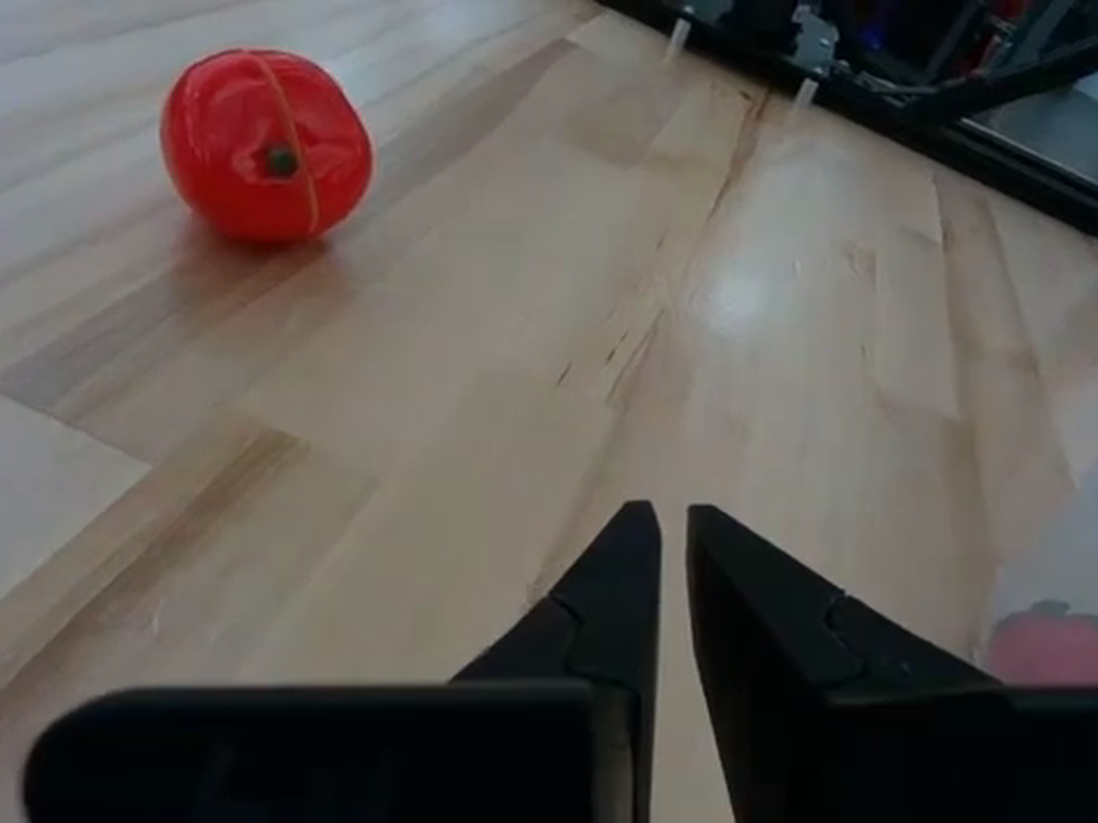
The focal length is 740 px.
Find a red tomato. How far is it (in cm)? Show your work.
Position in the image: (266, 140)
Edges: (163, 146), (371, 146)
Size in pixels = 371 - 163 = 208 px
Real size ≈ 5.9 cm
Distance = focal length × real size / size in pixels = 740 × 5.9 / 208 = 21.0 cm
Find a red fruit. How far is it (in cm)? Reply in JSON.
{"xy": [1048, 650], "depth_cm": 18.3}
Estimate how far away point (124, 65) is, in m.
0.292
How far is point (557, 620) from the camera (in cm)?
7.0
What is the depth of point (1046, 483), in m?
0.301
